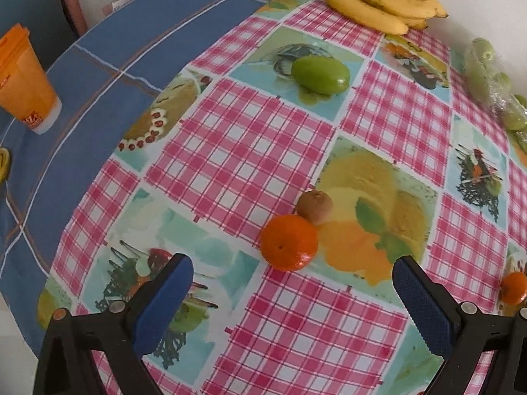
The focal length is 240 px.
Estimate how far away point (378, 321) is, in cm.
15.5
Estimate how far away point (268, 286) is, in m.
0.156
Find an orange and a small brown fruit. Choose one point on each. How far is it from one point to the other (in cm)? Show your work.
Orange: at (288, 242), depth ≈ 14.2 cm
Small brown fruit: at (313, 201), depth ≈ 16.2 cm
Gap in the image plane ≈ 2.9 cm
Depth gap = 16.2 − 14.2 = 2.0 cm
Total distance = √(gap in the image plane² + depth gap²) = √(2.9² + 2.0²) = 3.5 cm
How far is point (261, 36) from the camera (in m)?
0.248
